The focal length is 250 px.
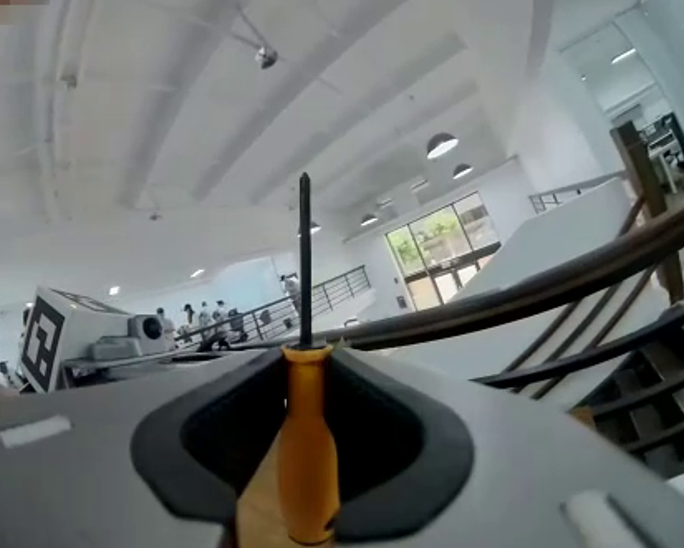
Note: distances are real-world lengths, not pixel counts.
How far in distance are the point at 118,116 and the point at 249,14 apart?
2.046 meters

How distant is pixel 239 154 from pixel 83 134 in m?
2.464

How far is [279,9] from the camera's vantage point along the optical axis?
1648 millimetres

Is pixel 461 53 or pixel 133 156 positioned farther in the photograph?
pixel 461 53

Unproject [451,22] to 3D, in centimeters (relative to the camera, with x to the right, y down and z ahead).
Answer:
(178.1, -353.9, 243.8)

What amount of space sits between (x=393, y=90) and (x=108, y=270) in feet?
20.364

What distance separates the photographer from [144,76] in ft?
5.499

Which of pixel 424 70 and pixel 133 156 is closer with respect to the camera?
pixel 133 156

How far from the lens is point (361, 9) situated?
198.4 cm

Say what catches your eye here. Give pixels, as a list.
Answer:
- screwdriver [312, 451]

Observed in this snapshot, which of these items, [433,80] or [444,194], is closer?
[433,80]

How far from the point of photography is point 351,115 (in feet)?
12.866

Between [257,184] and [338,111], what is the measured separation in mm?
2381

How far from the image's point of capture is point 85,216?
3.052m

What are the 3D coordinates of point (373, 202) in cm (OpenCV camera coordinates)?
(99.4, -215.3, 744.3)

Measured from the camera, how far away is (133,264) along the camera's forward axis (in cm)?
387.6

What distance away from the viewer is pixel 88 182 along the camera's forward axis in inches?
100.97

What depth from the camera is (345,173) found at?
5.946 meters
